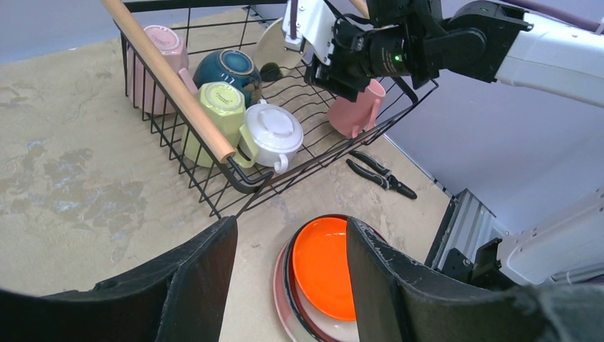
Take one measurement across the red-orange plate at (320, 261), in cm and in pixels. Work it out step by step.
Physical size ≈ 13.4 cm
Edge pixels: (316, 219), (326, 314)
Size in pixels = √((326 − 316)² + (314 − 219)²) = 96 px
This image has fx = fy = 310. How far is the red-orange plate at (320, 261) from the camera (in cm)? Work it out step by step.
Distance from the camera = focal length × physical size / size in pixels = 310 × 13.4 / 96 = 43.3 cm
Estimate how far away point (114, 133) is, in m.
0.460
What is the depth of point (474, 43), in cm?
29.7
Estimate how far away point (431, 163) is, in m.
0.783
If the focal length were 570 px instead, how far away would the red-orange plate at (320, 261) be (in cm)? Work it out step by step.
Distance from the camera = focal length × physical size / size in pixels = 570 × 13.4 / 96 = 79.6 cm
